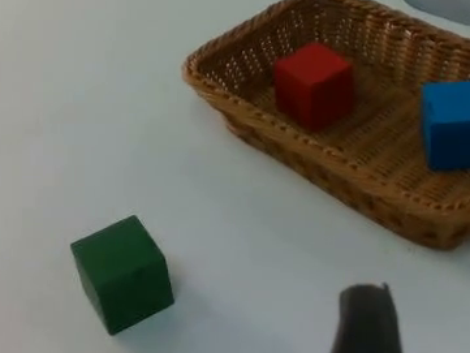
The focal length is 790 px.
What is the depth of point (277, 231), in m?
0.607
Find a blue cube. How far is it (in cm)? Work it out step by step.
Location: (458, 119)
Endpoints: (456, 82), (461, 168)
Apparent size = √((461 − 456)² + (168 − 82)²) = 86 px
True size ≈ 6.8 cm
Depth = focal length × true size / apparent size = 790 × 6.8 / 86 = 62.5 cm
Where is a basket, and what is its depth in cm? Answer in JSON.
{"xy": [380, 37], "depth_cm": 73.0}
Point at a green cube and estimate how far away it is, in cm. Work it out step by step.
Location: (120, 265)
Endpoints: (102, 230), (146, 317)
Apparent size = √((146 − 102)² + (317 − 230)²) = 97 px
True size ≈ 6.7 cm
Depth = focal length × true size / apparent size = 790 × 6.7 / 97 = 54.6 cm
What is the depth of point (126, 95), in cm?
74.8
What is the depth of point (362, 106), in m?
0.706
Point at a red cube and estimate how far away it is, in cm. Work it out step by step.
Location: (314, 80)
Endpoints: (314, 43), (314, 130)
Apparent size = 130 − 43 = 87 px
True size ≈ 7.7 cm
Depth = focal length × true size / apparent size = 790 × 7.7 / 87 = 69.9 cm
